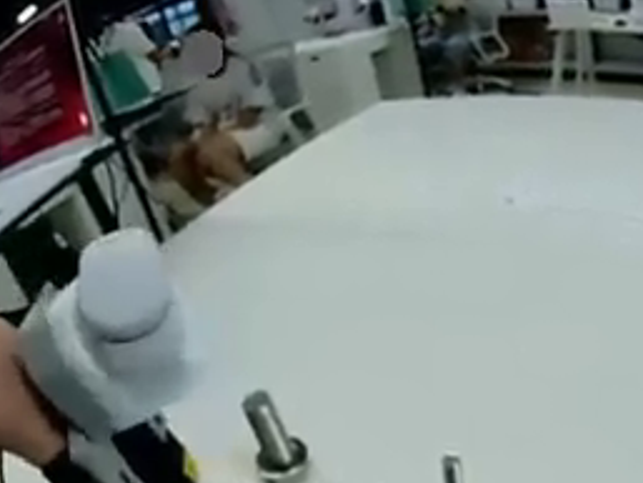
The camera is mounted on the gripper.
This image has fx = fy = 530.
Query: I want to know how far pixel (91,153) is from pixel (163,141). Report lengths in m. Tell me briefly.
Result: Roughly 2.332 metres.
Query: Looking at this photo, what's the depth of pixel (414,111)? Report lengths in m. Tell me briefly.
Result: Looks like 1.173 metres.
Query: From this vantage point, how far off is pixel (91,153)? Report lengths in m. Tell me briefly.
Result: About 0.730 metres.
Query: I'd like to know the distance between pixel (173,416) and pixel (166,188). Report lengths in m. Tell me briefly.
Result: approx 2.667 metres
